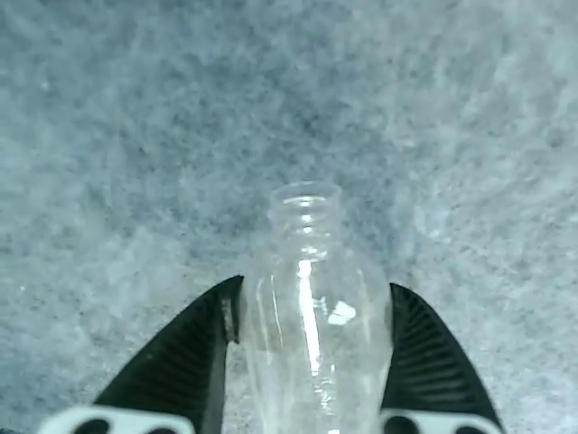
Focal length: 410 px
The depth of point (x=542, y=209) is 113 mm.
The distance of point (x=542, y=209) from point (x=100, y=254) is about 133 mm.
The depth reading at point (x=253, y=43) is 99 mm.
